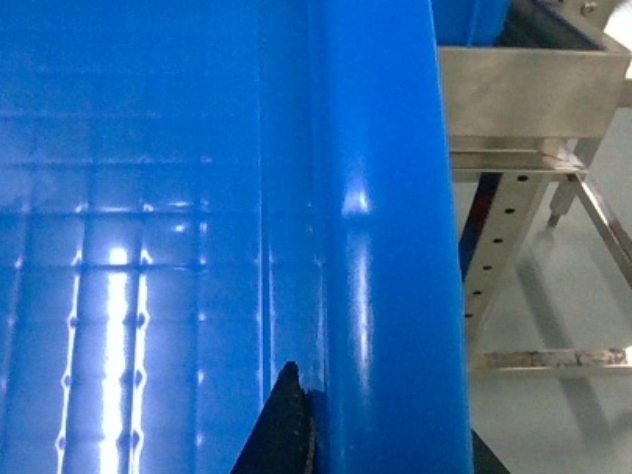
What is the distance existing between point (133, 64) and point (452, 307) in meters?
0.224

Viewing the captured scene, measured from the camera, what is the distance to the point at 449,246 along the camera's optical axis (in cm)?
7.5

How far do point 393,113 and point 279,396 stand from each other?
1.57 inches

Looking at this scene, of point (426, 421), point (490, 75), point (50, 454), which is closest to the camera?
point (426, 421)

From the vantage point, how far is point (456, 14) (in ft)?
1.485

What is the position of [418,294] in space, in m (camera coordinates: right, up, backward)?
(0.012, -0.007, -0.073)

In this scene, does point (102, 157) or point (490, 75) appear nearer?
point (102, 157)

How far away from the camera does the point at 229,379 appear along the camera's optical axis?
0.222 m

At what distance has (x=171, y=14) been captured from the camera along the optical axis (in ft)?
0.882

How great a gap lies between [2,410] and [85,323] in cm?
3.9

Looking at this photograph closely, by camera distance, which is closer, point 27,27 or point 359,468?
point 359,468

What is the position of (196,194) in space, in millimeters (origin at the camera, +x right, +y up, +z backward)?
(-47, 17, -246)

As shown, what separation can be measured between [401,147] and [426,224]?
10 millimetres

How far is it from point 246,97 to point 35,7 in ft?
0.321

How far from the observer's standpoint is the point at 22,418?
0.211m

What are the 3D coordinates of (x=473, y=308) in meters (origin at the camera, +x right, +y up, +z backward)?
(0.218, -0.100, -0.874)

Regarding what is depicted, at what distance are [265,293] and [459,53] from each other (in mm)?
309

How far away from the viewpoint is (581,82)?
49.9 cm

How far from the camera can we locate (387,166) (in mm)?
77

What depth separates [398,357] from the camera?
71 millimetres

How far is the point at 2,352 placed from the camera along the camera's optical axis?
217mm

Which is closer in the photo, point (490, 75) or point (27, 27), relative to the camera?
point (27, 27)

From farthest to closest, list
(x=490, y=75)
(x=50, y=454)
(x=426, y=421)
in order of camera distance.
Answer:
(x=490, y=75), (x=50, y=454), (x=426, y=421)
